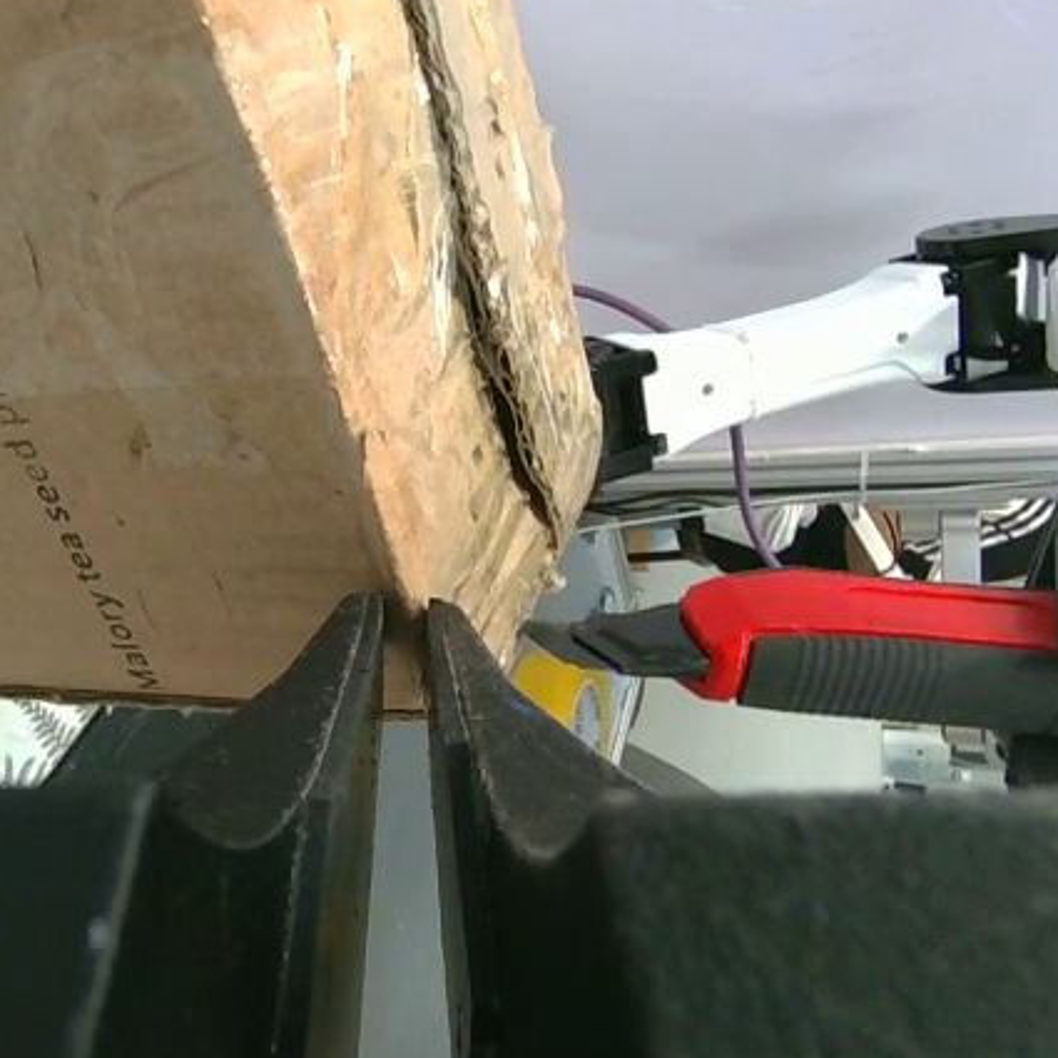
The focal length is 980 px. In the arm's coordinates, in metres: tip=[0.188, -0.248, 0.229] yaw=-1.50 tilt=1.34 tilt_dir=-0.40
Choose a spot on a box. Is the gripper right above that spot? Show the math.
Box: pixel (108, 317)
Where the gripper would land: (130, 623)
Error right in the picture ≈ -0.039 m
Error up in the picture ≈ 0.039 m
Picture right, in the arm's axes = (cos(yaw), sin(yaw)) = (cos(-1.50), sin(-1.50)) = (0.071, -0.997)
Picture up, in the arm's axes = (-sin(yaw), cos(yaw)) = (0.997, 0.071)
Move = error right × picture right + error up × picture up = -0.039 × (0.071, -0.997) + 0.039 × (0.997, 0.071) = (0.036, 0.042) m
New position = tip + move = (0.188, -0.248) + (0.036, 0.042) = (0.224, -0.206) m
Distance to move = √(0.036² + 0.042²) = 0.055 m
Lined up (within 0.02 m)? 0.055 ≥ 0.02, so no
